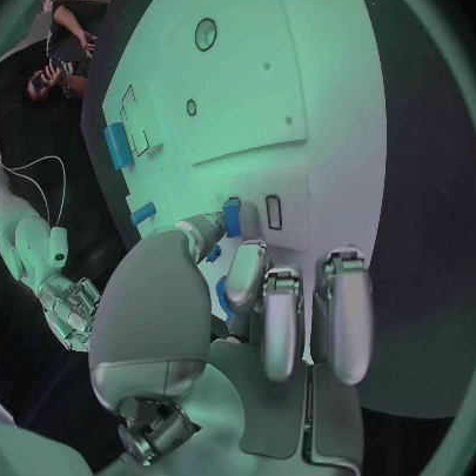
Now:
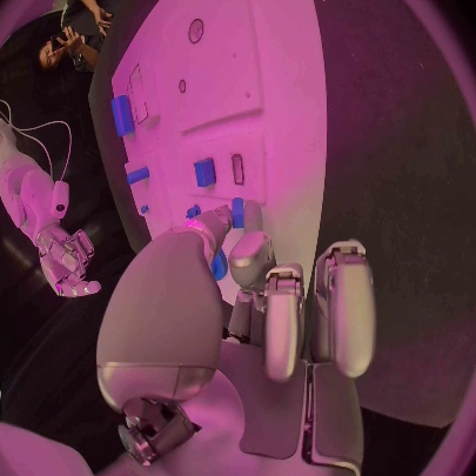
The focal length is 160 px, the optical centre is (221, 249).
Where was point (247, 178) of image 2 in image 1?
[286, 222]
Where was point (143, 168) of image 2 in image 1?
[148, 204]
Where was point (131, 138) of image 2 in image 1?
[129, 169]
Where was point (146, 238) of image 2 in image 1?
hidden
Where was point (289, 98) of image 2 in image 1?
[341, 126]
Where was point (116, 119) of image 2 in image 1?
[112, 151]
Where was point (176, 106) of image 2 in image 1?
[185, 133]
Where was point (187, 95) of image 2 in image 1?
[198, 119]
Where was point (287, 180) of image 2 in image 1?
[334, 225]
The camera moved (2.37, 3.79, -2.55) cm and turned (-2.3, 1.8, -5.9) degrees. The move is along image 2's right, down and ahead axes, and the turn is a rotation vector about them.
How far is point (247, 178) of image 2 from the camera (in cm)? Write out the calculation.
In image 1: (286, 222)
Lens distortion: too large to triangulate
Depth ≈ 14.4 cm
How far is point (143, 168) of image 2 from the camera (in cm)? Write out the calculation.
In image 1: (148, 204)
Lens distortion: too large to triangulate
Depth ≈ 23.9 cm
